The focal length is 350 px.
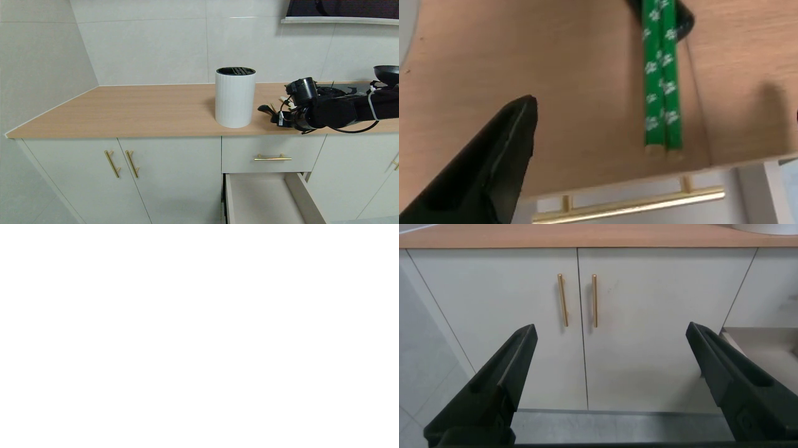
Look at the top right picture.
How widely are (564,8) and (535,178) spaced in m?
0.095

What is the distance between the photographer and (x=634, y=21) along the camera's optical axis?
0.625ft

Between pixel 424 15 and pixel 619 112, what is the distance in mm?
124

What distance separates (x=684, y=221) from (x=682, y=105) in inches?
15.91

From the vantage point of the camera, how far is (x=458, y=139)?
7.17 inches

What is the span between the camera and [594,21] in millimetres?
194

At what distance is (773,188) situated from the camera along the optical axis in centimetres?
40.3

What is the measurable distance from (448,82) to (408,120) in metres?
0.027

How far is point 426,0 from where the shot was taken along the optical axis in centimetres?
20.9

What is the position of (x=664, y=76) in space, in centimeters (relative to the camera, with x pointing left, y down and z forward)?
(-3.2, -1.8, 16.5)

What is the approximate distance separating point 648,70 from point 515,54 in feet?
0.245

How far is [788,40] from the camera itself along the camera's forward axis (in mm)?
175

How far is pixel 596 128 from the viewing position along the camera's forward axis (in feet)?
0.574

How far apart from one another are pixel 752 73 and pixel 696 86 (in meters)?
0.030

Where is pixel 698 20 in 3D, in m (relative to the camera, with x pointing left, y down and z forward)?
(-0.056, -0.051, 0.186)

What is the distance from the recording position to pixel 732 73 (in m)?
0.174

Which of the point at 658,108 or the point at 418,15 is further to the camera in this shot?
the point at 418,15

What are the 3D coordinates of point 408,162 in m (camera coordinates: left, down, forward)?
(0.093, 0.025, 0.183)

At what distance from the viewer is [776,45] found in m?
0.175
